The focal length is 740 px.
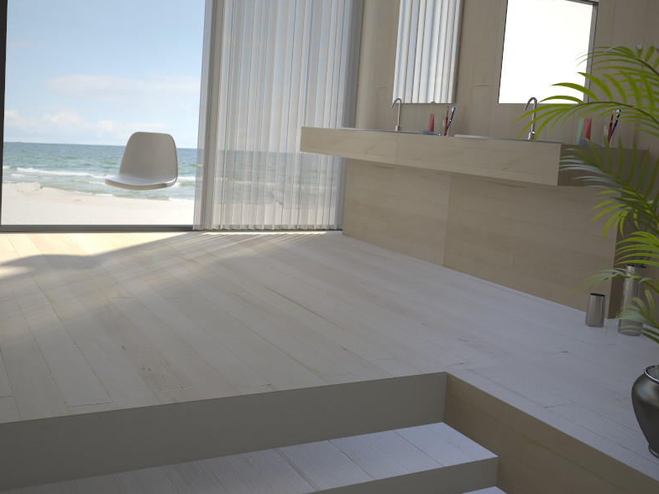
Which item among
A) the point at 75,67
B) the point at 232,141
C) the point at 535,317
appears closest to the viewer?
the point at 535,317

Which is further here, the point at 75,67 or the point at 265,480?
the point at 75,67

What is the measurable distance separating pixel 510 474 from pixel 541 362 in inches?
21.7

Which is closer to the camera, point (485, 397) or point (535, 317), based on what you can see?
point (485, 397)

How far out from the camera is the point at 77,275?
11.5ft

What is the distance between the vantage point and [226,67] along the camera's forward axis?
4919 millimetres

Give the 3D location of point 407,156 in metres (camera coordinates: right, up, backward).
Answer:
(0.43, 0.50, -4.07)

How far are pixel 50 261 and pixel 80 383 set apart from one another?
1.83m

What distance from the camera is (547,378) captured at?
2.51 metres

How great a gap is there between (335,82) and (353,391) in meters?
3.44

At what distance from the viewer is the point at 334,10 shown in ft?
17.2

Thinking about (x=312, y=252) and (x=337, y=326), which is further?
(x=312, y=252)

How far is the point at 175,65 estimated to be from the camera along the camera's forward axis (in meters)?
14.6

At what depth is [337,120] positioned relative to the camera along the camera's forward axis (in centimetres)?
543

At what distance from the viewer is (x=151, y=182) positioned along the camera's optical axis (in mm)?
4449

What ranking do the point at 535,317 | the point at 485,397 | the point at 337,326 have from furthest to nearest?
the point at 535,317, the point at 337,326, the point at 485,397

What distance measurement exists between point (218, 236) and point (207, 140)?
653mm

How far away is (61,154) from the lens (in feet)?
46.8

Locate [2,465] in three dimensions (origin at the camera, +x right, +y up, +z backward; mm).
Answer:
(-804, -534, -1845)

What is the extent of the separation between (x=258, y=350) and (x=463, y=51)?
265cm

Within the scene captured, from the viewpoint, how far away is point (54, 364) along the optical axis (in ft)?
7.46

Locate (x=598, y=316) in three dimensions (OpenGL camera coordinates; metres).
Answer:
(1.16, -0.30, -3.25)

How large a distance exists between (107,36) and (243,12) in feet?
33.9
